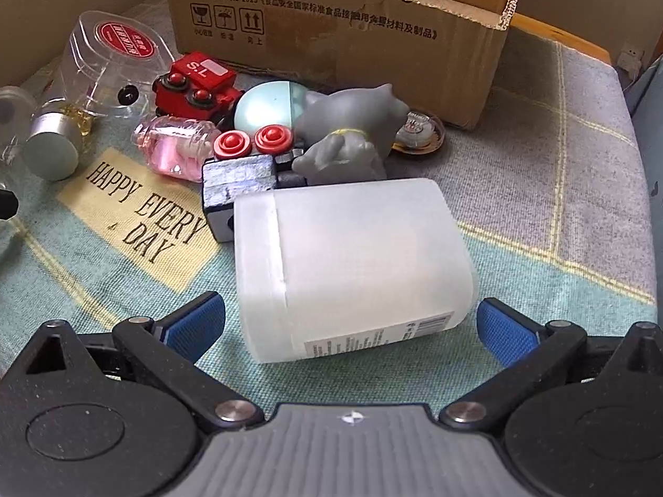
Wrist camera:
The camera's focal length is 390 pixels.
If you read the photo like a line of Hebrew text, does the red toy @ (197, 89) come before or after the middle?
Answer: after
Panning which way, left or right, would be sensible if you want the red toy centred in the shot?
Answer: left
